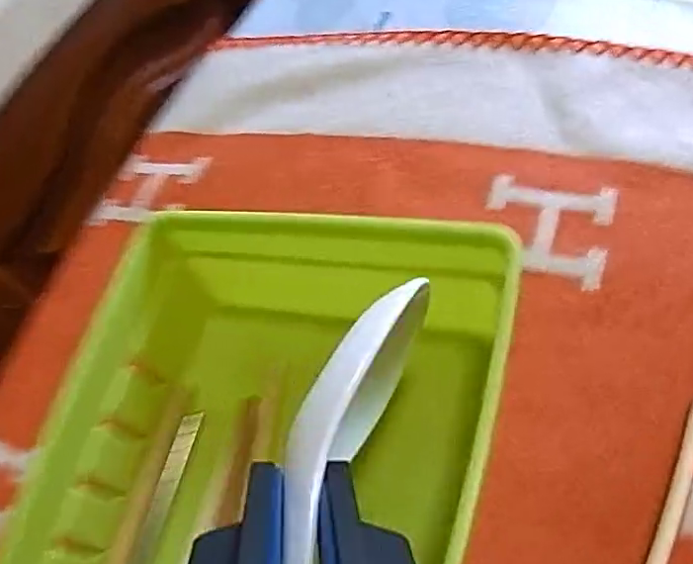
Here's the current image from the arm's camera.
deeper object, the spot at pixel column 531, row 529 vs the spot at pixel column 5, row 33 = spot at pixel column 5, row 33
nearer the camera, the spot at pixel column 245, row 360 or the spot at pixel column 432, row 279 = spot at pixel column 432, row 279
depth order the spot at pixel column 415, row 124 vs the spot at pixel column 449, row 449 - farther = spot at pixel column 415, row 124
